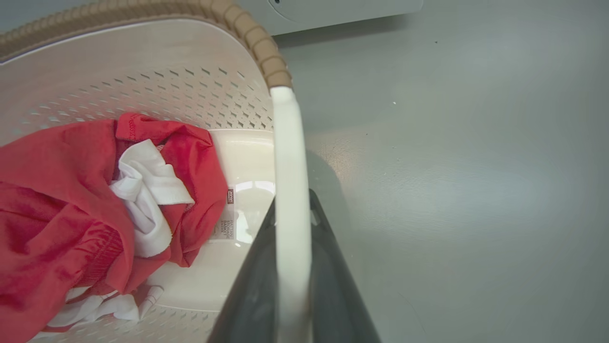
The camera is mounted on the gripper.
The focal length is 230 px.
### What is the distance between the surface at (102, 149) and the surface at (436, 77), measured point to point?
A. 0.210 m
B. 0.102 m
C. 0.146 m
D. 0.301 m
D.

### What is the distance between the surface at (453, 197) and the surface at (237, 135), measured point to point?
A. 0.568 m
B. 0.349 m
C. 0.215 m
C.

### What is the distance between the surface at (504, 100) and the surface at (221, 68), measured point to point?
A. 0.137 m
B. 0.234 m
B.

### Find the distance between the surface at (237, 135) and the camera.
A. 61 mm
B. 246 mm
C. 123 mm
B.

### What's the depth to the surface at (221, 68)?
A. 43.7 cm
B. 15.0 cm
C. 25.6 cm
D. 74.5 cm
B.

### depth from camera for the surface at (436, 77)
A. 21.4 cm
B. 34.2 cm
A.

